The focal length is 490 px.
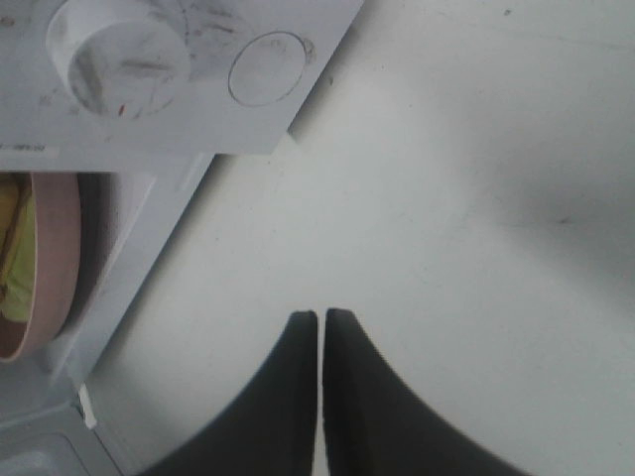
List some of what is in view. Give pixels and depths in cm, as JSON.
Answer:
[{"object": "white dial", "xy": [120, 45], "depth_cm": 13.8}, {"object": "pink plate", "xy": [60, 258], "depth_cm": 28.3}, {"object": "round button", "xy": [266, 67], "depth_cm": 19.7}, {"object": "bare white table", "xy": [477, 247], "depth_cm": 19.4}]

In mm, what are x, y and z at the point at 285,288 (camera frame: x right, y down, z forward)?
(-17, 38, 271)

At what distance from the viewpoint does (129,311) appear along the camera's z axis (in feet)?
1.277

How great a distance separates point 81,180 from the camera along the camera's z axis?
0.302 metres

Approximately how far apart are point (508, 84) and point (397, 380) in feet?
0.441

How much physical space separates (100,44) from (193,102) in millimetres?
57

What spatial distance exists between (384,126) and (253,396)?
6.33 inches

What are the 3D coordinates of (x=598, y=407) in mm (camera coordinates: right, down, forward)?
(95, 63, 169)

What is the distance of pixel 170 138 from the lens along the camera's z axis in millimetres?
198

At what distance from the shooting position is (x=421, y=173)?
0.209 m

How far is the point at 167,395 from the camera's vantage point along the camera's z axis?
35.8cm

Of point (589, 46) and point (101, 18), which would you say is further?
point (589, 46)

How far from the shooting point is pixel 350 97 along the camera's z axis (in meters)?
0.231

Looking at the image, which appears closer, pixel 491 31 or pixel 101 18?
pixel 101 18

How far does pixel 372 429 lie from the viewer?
0.070 meters

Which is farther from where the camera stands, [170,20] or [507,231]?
[507,231]

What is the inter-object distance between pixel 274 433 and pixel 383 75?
179 millimetres

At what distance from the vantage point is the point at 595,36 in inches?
6.34
